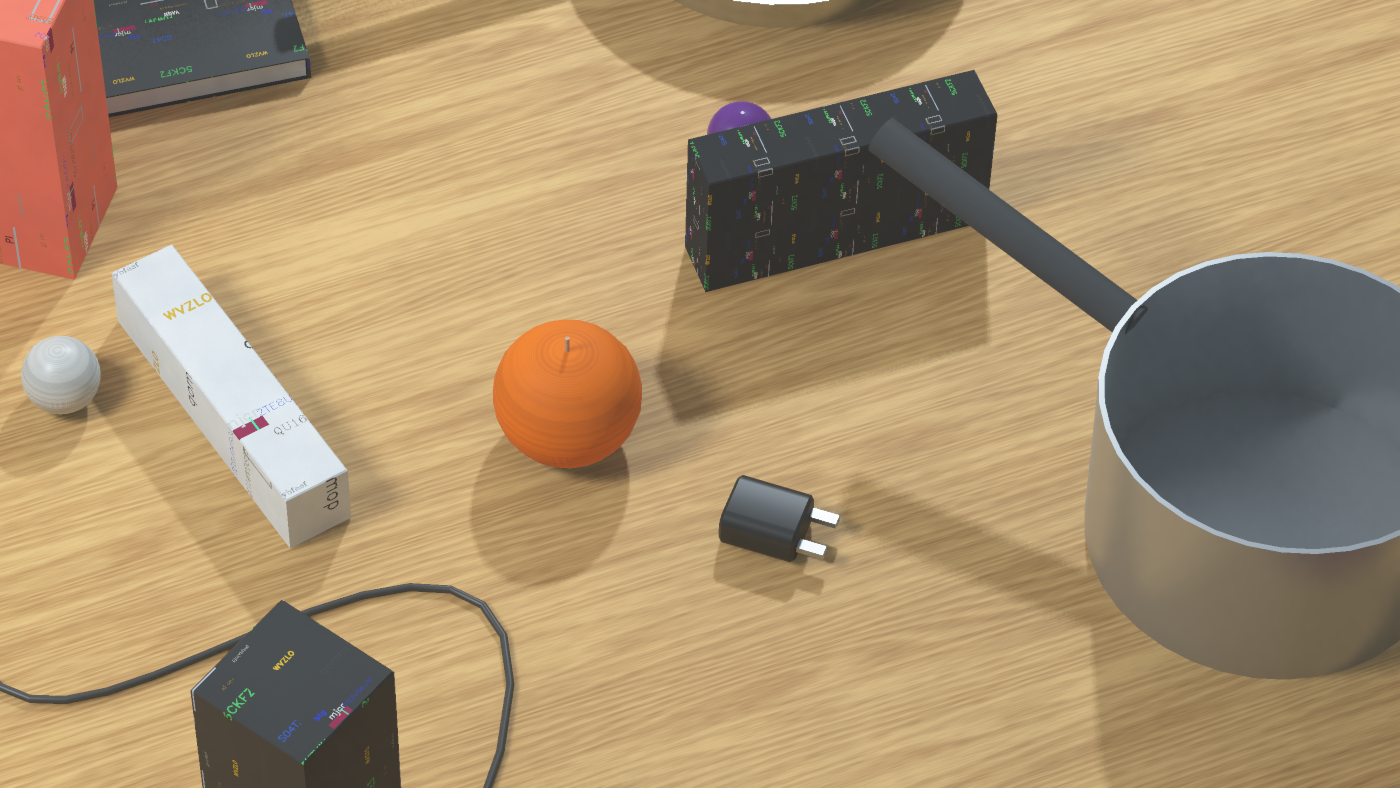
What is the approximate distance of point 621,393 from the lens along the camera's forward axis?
231.1cm

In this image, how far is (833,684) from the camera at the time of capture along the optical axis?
2268mm

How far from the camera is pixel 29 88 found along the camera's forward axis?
7.573 ft

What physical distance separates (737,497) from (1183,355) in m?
0.257

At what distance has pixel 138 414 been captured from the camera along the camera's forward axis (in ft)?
7.775

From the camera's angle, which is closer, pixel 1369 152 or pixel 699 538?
pixel 699 538

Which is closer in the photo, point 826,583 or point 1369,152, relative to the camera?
point 826,583

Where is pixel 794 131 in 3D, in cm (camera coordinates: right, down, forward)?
(5.2, -14.5, 238.6)

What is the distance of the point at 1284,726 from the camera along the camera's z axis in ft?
7.405

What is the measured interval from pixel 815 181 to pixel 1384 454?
345mm

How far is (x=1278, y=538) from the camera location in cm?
232.8

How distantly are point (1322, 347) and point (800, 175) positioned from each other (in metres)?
0.300

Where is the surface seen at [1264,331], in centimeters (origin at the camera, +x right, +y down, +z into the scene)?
(30.6, -3.4, 235.3)

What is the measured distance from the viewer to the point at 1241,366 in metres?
2.375

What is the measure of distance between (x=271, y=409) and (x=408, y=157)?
233 mm

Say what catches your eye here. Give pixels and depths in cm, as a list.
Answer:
- plug (772, 520): 230.3 cm

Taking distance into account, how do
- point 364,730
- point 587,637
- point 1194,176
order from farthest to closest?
point 1194,176
point 587,637
point 364,730

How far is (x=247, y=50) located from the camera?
8.258 feet
